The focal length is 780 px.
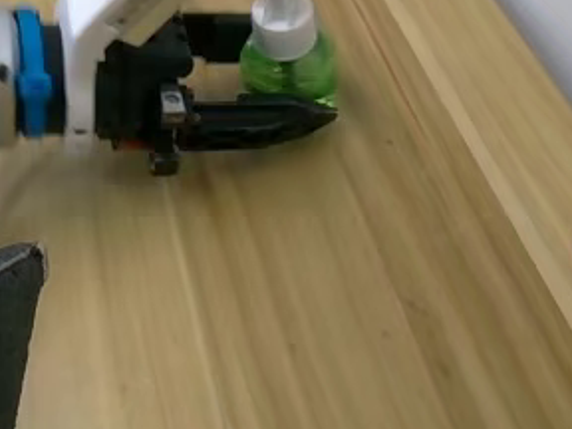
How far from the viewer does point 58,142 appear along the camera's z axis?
36.1 cm

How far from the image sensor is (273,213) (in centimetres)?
32.9

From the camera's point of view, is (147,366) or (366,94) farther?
(366,94)

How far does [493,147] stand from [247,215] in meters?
0.113

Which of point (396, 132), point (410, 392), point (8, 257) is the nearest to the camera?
point (8, 257)

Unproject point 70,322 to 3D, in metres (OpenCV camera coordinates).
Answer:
(-0.085, 0.043, 0.304)

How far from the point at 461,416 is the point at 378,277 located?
0.062 meters

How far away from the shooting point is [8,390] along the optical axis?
8.7cm

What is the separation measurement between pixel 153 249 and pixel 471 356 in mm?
132

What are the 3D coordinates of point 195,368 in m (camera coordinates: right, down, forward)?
(-0.034, 0.057, 0.290)

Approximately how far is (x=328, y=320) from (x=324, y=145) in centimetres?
8.8

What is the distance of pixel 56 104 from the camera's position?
31.3 centimetres

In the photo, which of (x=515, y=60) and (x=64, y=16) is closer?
(x=64, y=16)

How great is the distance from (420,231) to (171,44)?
0.127 meters

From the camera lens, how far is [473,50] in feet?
1.258

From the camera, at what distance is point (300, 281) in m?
0.309

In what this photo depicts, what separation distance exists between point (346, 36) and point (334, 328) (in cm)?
16.5

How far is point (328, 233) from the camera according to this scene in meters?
0.322

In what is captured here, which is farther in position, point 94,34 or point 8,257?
point 94,34

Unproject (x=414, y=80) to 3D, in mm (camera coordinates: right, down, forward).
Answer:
(61, -64, 372)

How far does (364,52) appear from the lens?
1.265 feet

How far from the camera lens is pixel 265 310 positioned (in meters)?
0.302

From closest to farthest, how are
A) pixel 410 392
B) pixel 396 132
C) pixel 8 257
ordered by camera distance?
pixel 8 257 < pixel 410 392 < pixel 396 132
